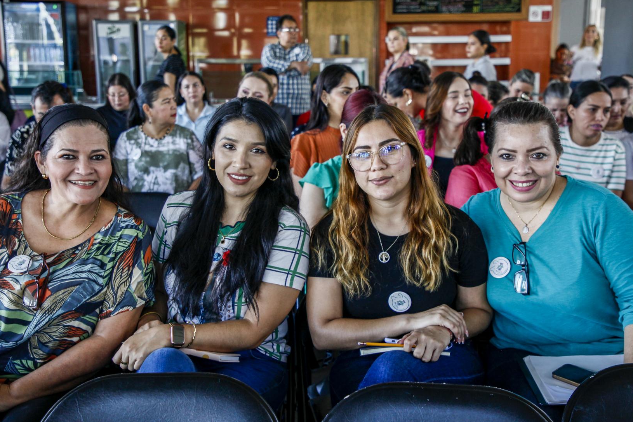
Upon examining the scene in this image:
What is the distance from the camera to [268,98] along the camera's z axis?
4.06 m

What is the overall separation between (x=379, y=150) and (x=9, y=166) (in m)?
2.08

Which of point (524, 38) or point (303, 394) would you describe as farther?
point (524, 38)

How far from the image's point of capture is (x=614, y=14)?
6642 millimetres

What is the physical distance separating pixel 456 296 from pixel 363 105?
991 mm

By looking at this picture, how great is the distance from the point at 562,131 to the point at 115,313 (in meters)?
2.56

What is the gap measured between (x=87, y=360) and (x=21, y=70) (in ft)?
25.9

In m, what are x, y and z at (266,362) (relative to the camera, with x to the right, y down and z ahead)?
(-0.15, 0.46, 1.84)

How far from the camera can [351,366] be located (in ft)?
5.94

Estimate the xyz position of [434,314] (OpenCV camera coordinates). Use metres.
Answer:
(0.34, 0.30, 1.74)

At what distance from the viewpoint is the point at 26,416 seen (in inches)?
58.8

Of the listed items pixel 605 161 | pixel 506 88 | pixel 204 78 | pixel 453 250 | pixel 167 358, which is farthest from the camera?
pixel 204 78

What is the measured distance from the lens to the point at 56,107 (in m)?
1.79

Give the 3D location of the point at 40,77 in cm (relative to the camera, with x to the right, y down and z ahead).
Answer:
(-369, -178, 819)

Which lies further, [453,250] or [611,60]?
[611,60]

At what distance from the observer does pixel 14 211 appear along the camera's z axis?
1729 millimetres

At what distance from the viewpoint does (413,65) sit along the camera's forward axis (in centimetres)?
373

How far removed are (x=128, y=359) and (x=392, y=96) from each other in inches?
94.9

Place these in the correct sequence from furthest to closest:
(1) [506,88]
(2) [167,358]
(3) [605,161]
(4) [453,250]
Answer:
1. (1) [506,88]
2. (3) [605,161]
3. (4) [453,250]
4. (2) [167,358]

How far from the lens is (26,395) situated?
61.9 inches

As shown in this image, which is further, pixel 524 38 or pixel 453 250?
pixel 524 38

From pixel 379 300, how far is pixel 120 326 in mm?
754

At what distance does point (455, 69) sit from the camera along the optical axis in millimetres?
9062
